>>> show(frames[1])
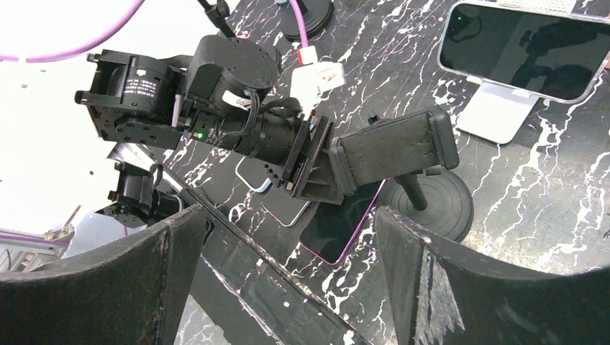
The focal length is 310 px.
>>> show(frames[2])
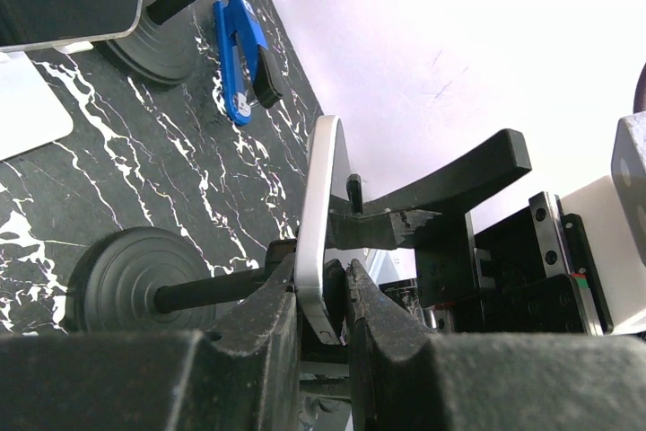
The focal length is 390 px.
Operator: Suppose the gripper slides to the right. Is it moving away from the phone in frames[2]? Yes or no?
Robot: yes
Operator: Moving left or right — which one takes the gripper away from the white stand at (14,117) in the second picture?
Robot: right
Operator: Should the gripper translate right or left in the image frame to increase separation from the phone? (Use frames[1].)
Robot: left
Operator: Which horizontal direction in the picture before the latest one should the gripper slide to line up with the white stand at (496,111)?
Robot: right
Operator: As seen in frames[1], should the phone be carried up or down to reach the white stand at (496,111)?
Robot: down
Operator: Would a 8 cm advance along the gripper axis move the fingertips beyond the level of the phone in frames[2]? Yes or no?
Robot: no
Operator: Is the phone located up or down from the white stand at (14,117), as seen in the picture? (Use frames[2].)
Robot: up
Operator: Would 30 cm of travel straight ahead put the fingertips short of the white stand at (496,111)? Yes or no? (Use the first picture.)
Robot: no
